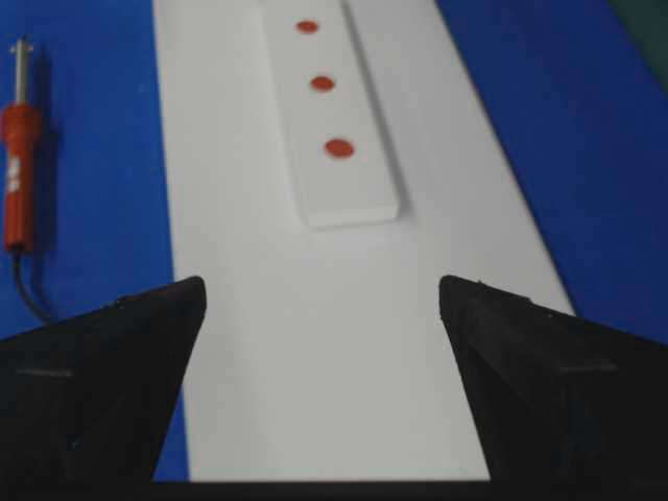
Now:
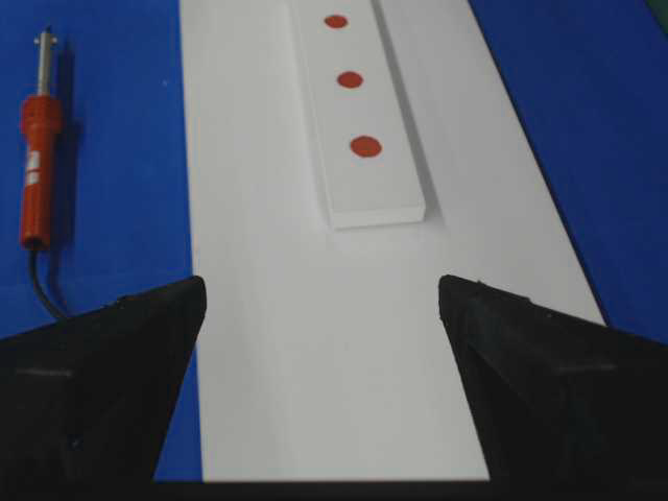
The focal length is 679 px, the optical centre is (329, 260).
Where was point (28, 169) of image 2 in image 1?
[9, 177]
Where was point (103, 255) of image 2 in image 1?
[86, 259]
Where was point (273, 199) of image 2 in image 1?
[251, 201]
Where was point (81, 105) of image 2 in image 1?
[60, 113]
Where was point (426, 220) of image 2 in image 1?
[400, 219]
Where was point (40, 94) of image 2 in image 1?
[18, 103]
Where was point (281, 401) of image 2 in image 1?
[263, 396]
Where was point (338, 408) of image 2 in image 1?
[319, 401]
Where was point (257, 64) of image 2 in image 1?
[232, 69]
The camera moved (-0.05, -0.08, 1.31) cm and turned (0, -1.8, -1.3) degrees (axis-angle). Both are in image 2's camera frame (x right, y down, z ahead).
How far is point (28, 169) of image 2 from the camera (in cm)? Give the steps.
Same point in image 1: (9, 177)
Lens distortion: small
Corrected for the turn = (9, 177) rotated by (0, 1.8, 1.3) degrees = (37, 171)
Shift in x = 37 - 28 = 9 px, too small to triangulate
Estimated depth ≈ 40.5 cm
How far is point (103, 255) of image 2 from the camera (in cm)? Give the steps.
Same point in image 1: (86, 259)
Lens distortion: small
Corrected for the turn = (86, 259) rotated by (0, 1.8, 1.3) degrees = (110, 254)
Shift in x = 110 - 103 = 7 px, too small to triangulate
Estimated depth ≈ 38.6 cm
